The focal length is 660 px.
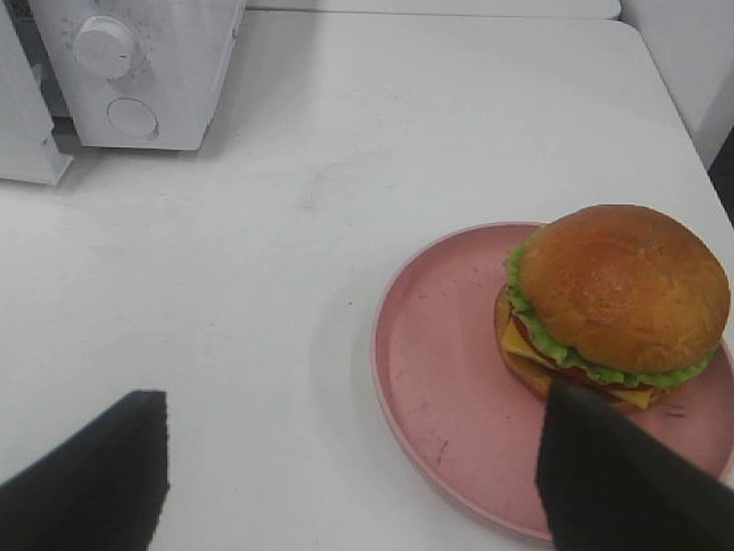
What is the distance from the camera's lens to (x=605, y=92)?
0.613 metres

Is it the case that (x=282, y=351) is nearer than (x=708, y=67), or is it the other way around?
(x=282, y=351)

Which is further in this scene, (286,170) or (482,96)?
(482,96)

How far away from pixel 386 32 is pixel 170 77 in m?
0.281

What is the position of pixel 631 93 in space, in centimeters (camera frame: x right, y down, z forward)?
(24.1, -16.7, 61.2)

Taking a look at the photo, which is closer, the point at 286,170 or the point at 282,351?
the point at 282,351

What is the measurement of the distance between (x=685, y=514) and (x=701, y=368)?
0.296 meters

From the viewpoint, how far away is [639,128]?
0.578 meters

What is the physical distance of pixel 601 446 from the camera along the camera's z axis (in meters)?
0.097

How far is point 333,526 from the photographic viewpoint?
347mm

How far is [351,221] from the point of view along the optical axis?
49.3 centimetres

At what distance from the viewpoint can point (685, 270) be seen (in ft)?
1.073

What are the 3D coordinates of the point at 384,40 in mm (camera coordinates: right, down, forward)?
(17, -235, 661)

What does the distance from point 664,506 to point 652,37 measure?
2.221 feet

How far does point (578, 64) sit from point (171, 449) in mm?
511

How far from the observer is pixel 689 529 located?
0.076 meters

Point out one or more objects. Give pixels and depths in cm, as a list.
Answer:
- burger (619, 291): 32.3 cm
- pink plate (447, 384): 39.5 cm

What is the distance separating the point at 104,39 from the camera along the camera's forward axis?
0.424 metres
